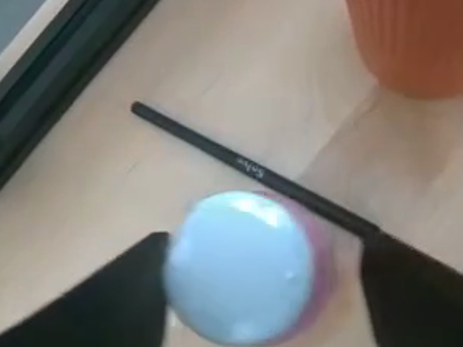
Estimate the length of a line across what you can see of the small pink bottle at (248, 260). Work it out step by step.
True size: about 2.6 cm
Edges: (248, 191), (248, 346)
Size in the image = 346 - 191 = 155 px
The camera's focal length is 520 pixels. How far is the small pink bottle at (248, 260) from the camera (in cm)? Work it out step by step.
Distance = focal length * true size / size in the image = 520 * 2.6 / 155 = 8.7 cm
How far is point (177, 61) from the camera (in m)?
0.212
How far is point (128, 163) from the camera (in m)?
0.207
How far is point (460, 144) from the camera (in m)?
0.180
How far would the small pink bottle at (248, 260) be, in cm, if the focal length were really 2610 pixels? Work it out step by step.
Distance = focal length * true size / size in the image = 2610 * 2.6 / 155 = 43.8 cm
